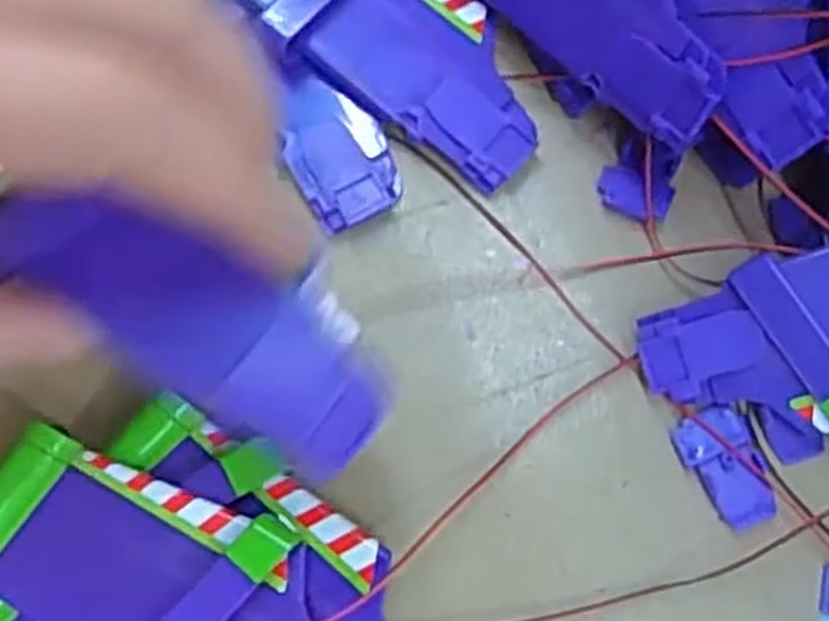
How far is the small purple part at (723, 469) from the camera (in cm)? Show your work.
Opposite edges: (700, 412), (751, 527)
True size ≈ 2.8 cm
Size in pixels = √((751 - 700)² + (527 - 412)²) = 126 px
Focal length ≈ 950 px
Distance from the camera = focal length × true size / size in pixels = 950 × 2.8 / 126 = 21.1 cm
